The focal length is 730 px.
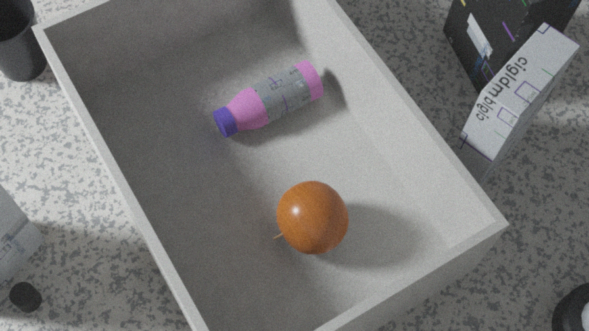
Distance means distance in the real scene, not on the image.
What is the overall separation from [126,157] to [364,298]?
0.279m

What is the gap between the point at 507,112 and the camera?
23.06 inches

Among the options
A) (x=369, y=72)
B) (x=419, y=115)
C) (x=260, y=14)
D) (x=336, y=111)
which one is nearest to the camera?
(x=419, y=115)

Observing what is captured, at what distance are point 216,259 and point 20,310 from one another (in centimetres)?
18.6

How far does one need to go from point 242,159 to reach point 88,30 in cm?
19.7

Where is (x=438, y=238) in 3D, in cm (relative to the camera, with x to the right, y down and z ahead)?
(14.1, 7.2, 71.2)

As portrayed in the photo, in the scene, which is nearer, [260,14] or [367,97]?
[367,97]

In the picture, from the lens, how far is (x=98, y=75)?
76.7cm

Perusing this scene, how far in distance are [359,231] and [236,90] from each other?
0.204 meters

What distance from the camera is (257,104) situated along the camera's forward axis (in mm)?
728

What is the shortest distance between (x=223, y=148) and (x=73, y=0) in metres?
0.261

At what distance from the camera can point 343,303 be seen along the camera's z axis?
2.236 ft

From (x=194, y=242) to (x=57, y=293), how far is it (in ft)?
0.445

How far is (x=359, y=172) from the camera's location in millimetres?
742

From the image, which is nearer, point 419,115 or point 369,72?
point 419,115

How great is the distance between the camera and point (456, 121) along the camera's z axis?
2.542 feet

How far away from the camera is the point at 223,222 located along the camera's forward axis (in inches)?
28.11

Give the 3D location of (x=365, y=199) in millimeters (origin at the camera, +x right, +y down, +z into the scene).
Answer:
(72, 34, 729)

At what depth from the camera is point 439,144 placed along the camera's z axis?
626 millimetres

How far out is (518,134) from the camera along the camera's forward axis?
68.7 cm

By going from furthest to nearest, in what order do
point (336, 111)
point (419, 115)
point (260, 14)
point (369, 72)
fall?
point (260, 14) > point (336, 111) > point (369, 72) > point (419, 115)

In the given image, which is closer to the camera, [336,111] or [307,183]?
[307,183]

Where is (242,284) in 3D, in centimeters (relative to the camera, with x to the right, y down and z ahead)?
(-4.9, 11.2, 68.7)
